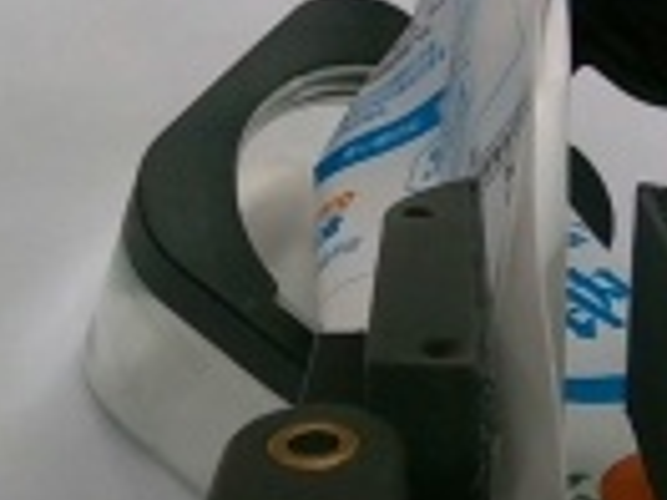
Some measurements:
Input: Which has the larger distance to the camera, the spot at [260, 492] or the spot at [644, 128]?
Output: spot at [644, 128]
Input: Now find how far the spot at [73, 108] is from the spot at [138, 416]. (Unit: m)
Output: 0.087
Input: i need the depth for the spot at [53, 209]
(Unit: m)
Output: 0.262
Input: What's the camera depth reading for the spot at [315, 431] in m?
Output: 0.075
Input: Which is closer to where the photo was taken from, the spot at [144, 179] or the spot at [73, 108]?
Output: spot at [144, 179]
